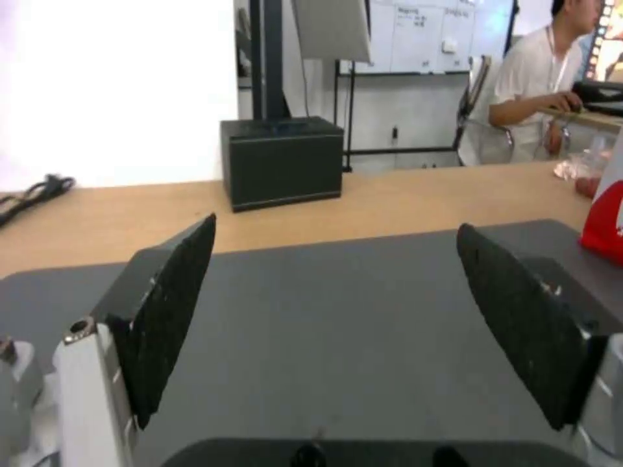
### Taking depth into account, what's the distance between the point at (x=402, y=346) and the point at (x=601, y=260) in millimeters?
344 millimetres

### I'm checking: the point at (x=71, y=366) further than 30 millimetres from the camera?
Yes

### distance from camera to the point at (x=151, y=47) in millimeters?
548 millimetres

